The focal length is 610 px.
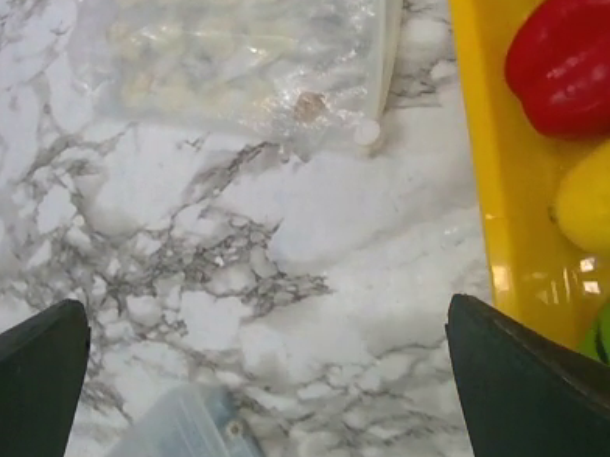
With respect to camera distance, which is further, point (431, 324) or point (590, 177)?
point (431, 324)

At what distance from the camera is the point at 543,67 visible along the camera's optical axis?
0.244 metres

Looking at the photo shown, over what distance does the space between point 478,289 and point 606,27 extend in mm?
137

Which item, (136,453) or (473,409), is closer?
(473,409)

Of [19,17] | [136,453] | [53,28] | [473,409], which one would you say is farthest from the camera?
[19,17]

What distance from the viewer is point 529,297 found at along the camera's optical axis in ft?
0.796

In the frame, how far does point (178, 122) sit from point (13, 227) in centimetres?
23.1

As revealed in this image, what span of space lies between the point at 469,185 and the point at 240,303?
16.7 centimetres

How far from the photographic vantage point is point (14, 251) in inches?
22.05

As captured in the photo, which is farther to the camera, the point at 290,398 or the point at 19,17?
the point at 19,17

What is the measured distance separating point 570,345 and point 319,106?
0.197 metres

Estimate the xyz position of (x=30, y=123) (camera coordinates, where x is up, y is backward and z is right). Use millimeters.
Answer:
(98, -562, -256)

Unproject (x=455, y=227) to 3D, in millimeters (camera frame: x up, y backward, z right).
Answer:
(0, -320, 78)

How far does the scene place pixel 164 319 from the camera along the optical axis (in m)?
0.438

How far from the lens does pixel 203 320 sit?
1.367 feet

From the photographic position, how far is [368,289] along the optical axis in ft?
1.135

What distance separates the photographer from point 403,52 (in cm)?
34.4

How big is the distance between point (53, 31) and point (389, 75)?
0.360 meters

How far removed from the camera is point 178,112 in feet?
1.463

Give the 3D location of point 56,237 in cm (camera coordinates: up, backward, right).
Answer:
(-0.7, -52.4, -21.5)

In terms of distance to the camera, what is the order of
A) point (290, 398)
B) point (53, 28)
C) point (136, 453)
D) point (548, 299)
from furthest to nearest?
point (53, 28)
point (136, 453)
point (290, 398)
point (548, 299)

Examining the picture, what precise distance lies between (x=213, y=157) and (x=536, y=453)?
0.351m

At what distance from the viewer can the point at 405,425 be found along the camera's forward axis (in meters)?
0.327
